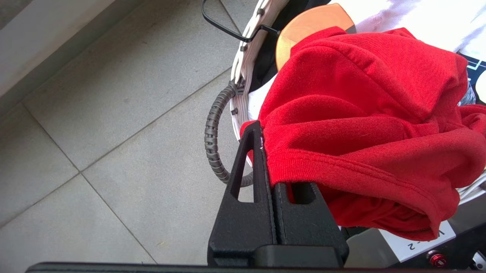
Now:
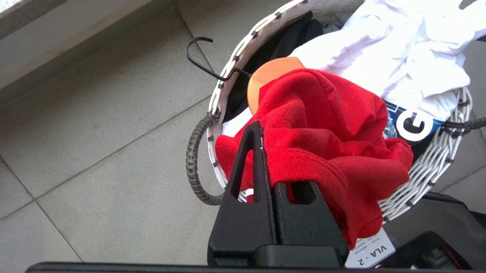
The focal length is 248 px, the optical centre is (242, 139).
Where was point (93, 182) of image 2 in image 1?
[129, 156]
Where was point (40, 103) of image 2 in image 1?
[73, 80]
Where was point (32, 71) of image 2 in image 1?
[58, 47]
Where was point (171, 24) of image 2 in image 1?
out of view
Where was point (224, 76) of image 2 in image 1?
[248, 35]
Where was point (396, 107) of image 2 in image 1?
[478, 62]
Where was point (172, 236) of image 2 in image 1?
[206, 208]
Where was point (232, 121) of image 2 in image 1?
[258, 90]
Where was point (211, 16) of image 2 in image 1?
out of view
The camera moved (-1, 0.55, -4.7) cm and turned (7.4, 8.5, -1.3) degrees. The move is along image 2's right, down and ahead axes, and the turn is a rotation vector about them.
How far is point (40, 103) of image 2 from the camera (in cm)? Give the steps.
In image 1: (73, 80)
Lens distortion: small
With the camera's turn undone = (73, 80) rotated by (-7.4, -8.5, 1.3) degrees = (19, 103)
Disparity in x = 19 − 40 = -21 px
Pixels from centre = 19 − 242 = -223 px
Depth = (focal length × move right − pixels from centre × move ahead) / disparity = (248 × (-1) − (-223) × (-4.7)) / (-21) = (-248 − 1048.1) / (-21) = -1296.1 / (-21) = 61.7 cm
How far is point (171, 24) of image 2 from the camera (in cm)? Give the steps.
In image 1: out of view, so can't triangulate
Depth by eye ≈ 62.3 cm
